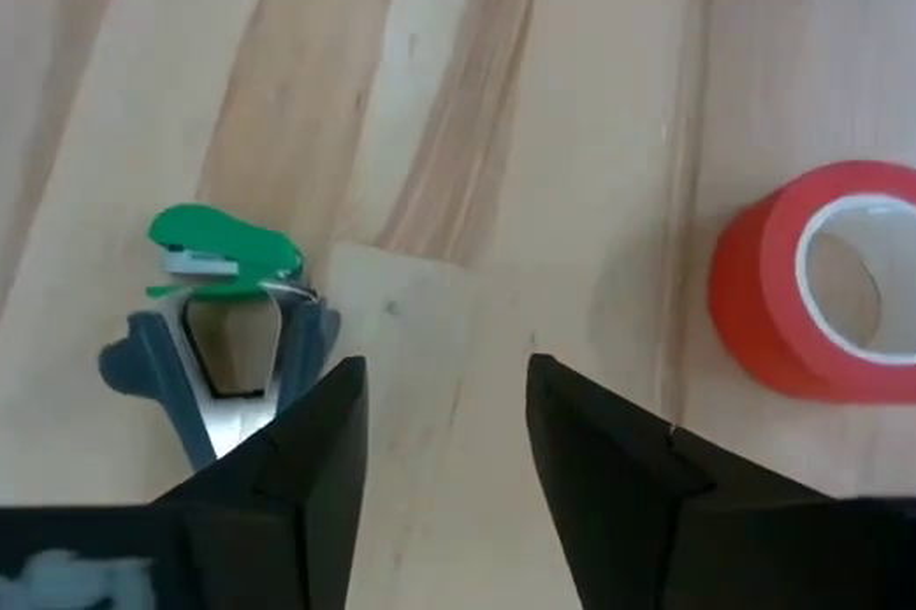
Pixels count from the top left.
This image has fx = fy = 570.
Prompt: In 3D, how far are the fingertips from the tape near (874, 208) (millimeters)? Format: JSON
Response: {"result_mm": 119}

